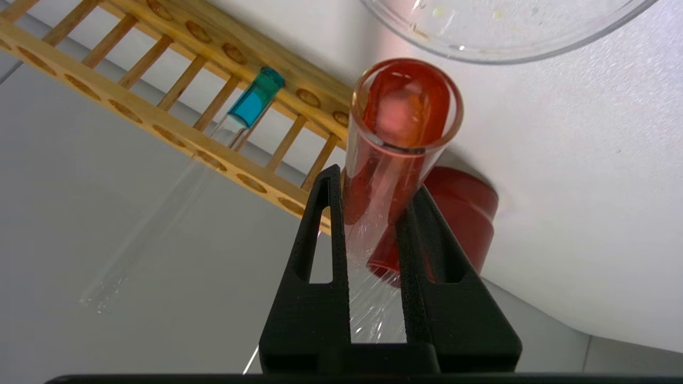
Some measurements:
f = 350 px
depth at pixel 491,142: 22cm
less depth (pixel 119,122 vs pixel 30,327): pixel 30,327
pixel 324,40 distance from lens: 20cm
